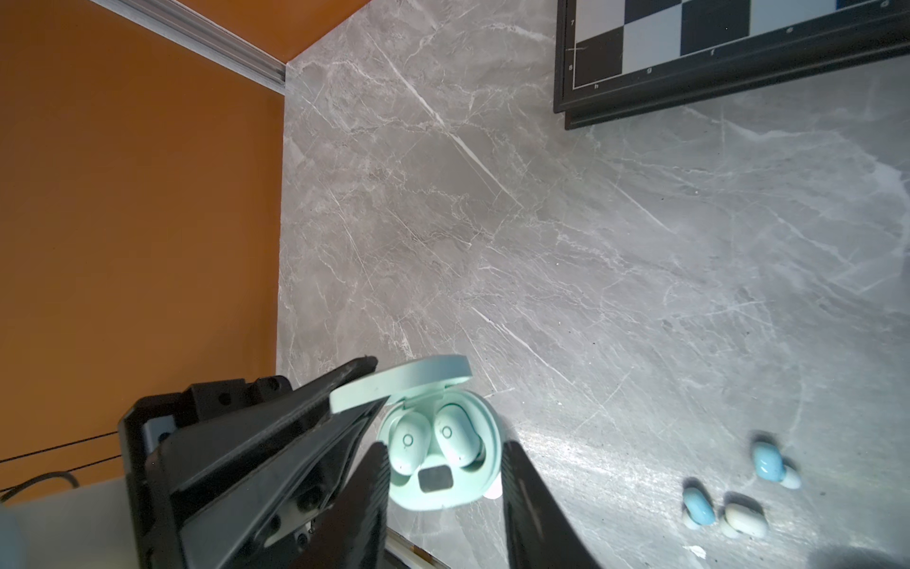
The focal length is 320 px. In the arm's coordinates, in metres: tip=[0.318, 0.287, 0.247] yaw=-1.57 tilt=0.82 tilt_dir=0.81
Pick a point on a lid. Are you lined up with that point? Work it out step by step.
Lid: pixel (424, 376)
Spot straight below the gripper: (499, 419)
Offset right in the image ≈ -0.012 m
Offset up in the image ≈ 0.019 m
Image right, in the arm's axes = (cos(yaw), sin(yaw)) = (cos(-1.57), sin(-1.57)) = (0.001, -1.000)
Image up, in the arm's axes = (-sin(yaw), cos(yaw)) = (1.000, 0.001)
Move = offset right * image right + offset up * image up = -0.012 * (0.001, -1.000) + 0.019 * (1.000, 0.001) = (0.019, 0.012) m
New position = tip + move = (0.318, 0.287) + (0.019, 0.012) = (0.337, 0.299) m
Length of the move = sqrt(0.019^2 + 0.012^2) = 0.022 m
Lined up (within 0.02 m)? 0.022 >= 0.02, so no
